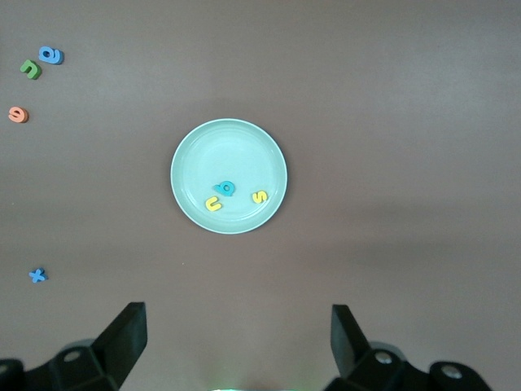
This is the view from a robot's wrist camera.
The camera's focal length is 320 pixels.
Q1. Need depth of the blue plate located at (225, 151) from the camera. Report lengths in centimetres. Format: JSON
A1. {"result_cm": 54.8}

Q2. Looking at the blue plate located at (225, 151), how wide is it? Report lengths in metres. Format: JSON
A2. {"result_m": 0.198}

